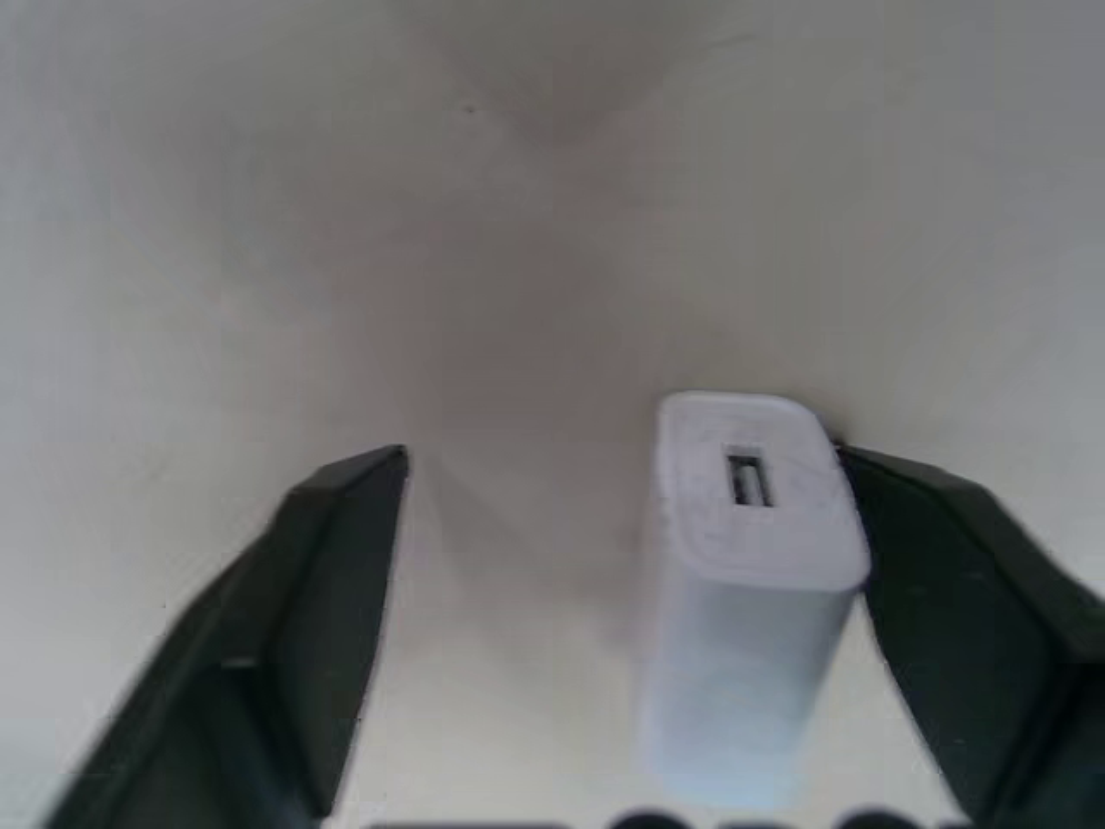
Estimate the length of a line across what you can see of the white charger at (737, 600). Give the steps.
Physical span ≈ 2.3 cm
Opposite edges: (649, 595), (849, 608)
Apparent span = √((849 − 649)² + (608 − 595)²) = 200 px
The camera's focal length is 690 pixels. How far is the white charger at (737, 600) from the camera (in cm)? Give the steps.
Distance from the camera = focal length × physical span ÷ apparent span = 690 × 2.3 ÷ 200 = 7.9 cm
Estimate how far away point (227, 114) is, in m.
0.085
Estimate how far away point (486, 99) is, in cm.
8.0
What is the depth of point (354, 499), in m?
0.080
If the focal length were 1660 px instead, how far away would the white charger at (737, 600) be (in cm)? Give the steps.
Distance from the camera = focal length × physical span ÷ apparent span = 1660 × 2.3 ÷ 200 = 19.1 cm
